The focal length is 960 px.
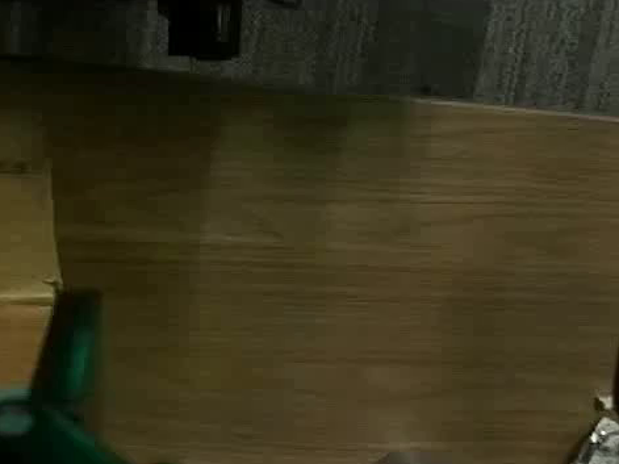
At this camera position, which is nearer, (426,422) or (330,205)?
(330,205)

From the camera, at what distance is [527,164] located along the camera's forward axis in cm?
71.0

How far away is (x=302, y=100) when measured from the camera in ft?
2.14

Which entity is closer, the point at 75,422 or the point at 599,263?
the point at 75,422

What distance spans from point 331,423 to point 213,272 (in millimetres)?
151

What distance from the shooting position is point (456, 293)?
723 mm

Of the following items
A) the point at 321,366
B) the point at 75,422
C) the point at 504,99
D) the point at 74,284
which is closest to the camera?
the point at 75,422

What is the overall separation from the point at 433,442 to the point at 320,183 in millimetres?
224

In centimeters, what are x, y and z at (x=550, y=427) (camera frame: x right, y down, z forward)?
(18.1, 14.9, 77.5)

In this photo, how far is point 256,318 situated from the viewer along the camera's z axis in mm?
687

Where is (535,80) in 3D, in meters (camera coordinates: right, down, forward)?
(0.365, -0.249, 1.635)

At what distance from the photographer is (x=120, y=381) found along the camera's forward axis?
673mm

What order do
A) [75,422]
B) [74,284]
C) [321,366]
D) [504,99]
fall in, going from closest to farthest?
[75,422] < [74,284] < [321,366] < [504,99]

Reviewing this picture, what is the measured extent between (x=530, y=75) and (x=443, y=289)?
3.259ft

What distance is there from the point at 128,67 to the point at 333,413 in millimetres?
295

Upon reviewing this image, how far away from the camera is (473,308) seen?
2.396 feet

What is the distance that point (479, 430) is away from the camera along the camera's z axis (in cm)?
76.0

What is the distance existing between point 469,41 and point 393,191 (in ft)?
3.15

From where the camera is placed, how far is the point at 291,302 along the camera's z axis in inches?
27.18

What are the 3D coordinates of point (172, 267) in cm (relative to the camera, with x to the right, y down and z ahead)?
(-9.5, 2.5, 66.1)

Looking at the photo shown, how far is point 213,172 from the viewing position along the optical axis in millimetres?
650

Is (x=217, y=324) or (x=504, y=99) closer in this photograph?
(x=217, y=324)

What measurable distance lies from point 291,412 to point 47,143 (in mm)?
265
